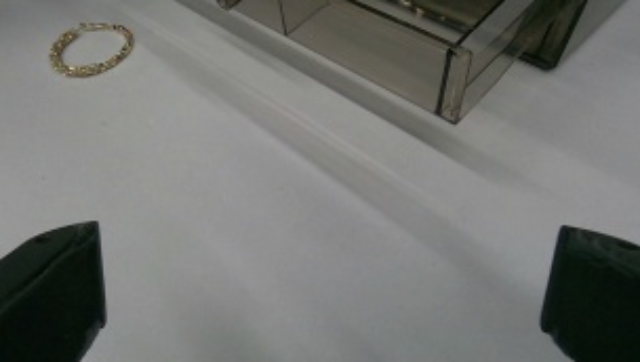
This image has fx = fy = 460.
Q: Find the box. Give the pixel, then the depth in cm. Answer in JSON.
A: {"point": [417, 34], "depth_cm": 14.3}
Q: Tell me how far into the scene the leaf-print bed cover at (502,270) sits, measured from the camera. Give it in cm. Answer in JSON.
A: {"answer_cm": null}
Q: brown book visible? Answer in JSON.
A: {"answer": false}
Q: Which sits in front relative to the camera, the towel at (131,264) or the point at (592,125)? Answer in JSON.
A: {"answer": null}
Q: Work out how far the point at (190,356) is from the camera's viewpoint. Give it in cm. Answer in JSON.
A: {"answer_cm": 13.9}
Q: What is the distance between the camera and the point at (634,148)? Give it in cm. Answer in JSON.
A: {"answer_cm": 18.4}
